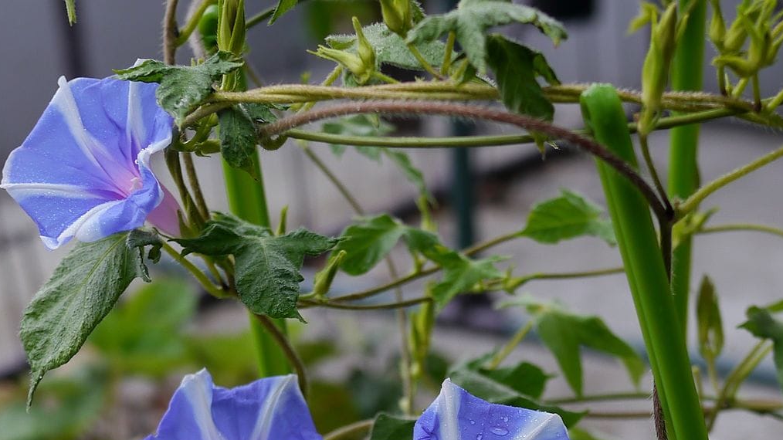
Input: distance camera the light green leaf at <75, 301>
[A] 45 cm
[B] 32 cm
Output: [A] 45 cm
